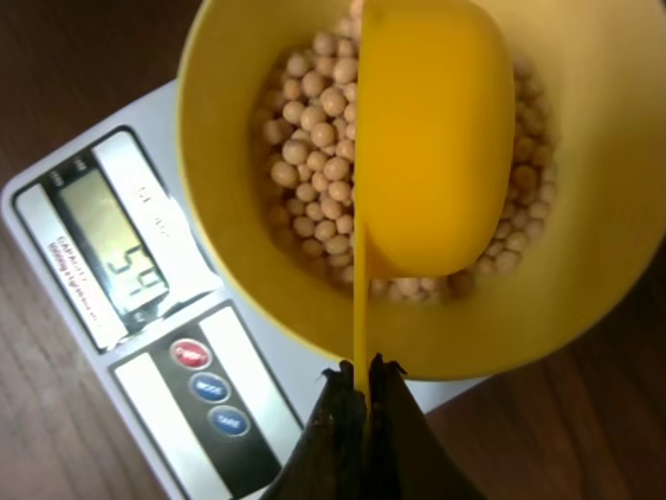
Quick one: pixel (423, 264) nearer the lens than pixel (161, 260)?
Yes
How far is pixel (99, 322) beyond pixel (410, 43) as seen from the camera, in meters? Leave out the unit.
0.079
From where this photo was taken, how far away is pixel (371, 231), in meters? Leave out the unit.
0.096
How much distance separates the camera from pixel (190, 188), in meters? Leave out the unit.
0.106
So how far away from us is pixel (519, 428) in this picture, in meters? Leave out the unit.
0.191
